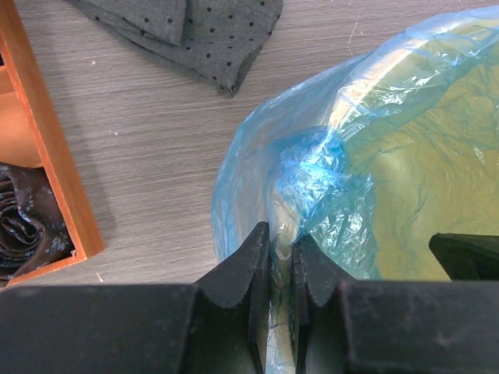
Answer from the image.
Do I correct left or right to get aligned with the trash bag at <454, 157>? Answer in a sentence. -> Compared with the jaws, the trash bag at <454, 157> is off to the right.
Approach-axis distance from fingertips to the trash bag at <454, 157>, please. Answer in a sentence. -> In the gripper's forward direction, the gap from the tips to the trash bag at <454, 157> measures 13 centimetres.
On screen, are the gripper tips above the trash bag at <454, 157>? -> No.
